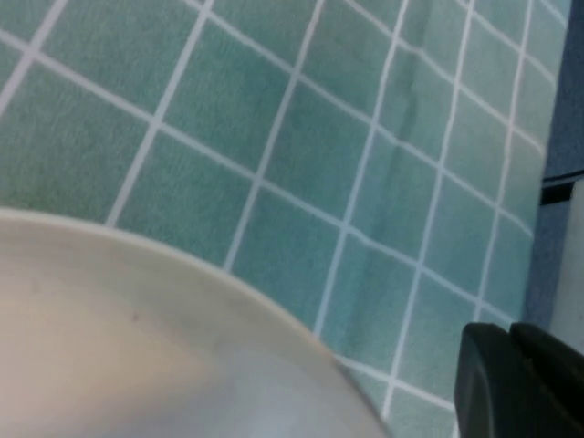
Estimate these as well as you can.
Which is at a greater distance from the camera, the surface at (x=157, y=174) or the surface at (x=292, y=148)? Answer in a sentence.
Seen from the camera, of the surface at (x=157, y=174) and the surface at (x=292, y=148) the further one is the surface at (x=292, y=148).

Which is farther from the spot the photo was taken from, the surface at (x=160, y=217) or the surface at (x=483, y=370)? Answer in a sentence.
Of the surface at (x=160, y=217) and the surface at (x=483, y=370), the one with the larger depth is the surface at (x=160, y=217).

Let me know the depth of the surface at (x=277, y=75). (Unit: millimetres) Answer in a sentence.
The surface at (x=277, y=75) appears at a camera distance of 210 millimeters.

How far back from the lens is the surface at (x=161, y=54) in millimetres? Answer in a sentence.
The surface at (x=161, y=54) appears at a camera distance of 182 millimeters.

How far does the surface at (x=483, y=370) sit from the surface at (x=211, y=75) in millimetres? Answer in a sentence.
The segment joining the surface at (x=211, y=75) and the surface at (x=483, y=370) has a length of 137 millimeters.

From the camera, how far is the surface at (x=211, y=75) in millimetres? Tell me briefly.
The surface at (x=211, y=75) is at a depth of 191 millimeters.

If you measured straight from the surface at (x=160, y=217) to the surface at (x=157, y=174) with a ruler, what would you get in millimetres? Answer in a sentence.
Between the surface at (x=160, y=217) and the surface at (x=157, y=174), the distance is 14 millimeters.

